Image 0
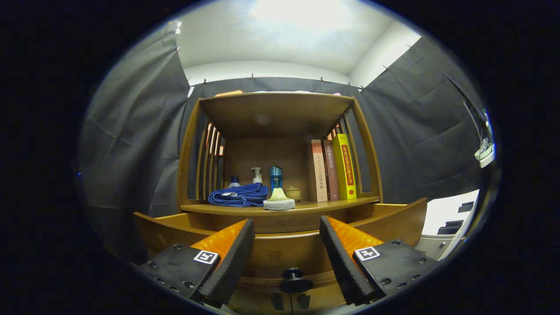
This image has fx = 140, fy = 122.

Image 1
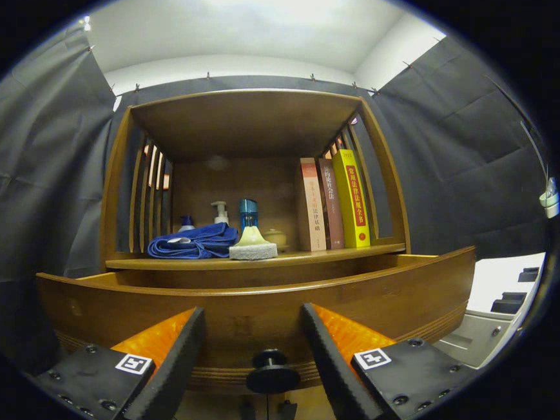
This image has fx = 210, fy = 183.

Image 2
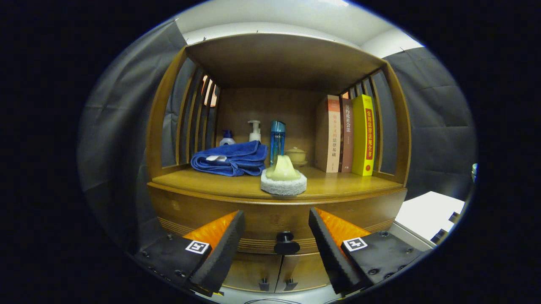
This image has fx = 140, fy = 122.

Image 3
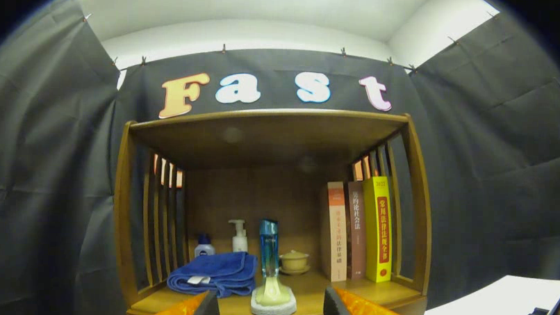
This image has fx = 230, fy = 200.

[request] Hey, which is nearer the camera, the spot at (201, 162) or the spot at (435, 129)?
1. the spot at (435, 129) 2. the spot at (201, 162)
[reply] 2
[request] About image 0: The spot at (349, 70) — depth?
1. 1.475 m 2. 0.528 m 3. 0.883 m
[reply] 1
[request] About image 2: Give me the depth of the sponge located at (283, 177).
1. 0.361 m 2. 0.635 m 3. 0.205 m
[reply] 3
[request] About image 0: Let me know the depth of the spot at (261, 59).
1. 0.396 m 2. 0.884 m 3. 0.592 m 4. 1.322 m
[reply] 4
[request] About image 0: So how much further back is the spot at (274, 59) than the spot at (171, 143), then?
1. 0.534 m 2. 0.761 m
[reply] 1
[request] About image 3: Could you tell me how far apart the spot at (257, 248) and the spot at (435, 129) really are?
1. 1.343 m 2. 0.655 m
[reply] 1
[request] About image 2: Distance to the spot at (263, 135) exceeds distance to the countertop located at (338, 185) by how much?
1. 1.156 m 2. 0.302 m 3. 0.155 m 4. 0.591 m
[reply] 2
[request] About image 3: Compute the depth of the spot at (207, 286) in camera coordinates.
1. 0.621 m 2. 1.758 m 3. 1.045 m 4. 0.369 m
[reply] 4
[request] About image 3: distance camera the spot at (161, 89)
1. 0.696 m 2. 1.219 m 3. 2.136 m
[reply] 2
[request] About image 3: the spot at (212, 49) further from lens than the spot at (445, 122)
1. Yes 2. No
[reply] 1
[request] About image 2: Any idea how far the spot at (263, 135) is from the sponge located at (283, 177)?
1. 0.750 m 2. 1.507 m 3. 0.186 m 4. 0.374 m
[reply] 4
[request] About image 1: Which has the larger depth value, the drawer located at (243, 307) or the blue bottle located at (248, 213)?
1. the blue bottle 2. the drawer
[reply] 1
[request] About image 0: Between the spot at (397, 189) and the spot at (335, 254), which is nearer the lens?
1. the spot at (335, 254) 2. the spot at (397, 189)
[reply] 1
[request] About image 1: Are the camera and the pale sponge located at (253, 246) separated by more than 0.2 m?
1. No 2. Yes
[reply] 2
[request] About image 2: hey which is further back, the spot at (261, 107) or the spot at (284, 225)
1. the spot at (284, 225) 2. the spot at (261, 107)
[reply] 2
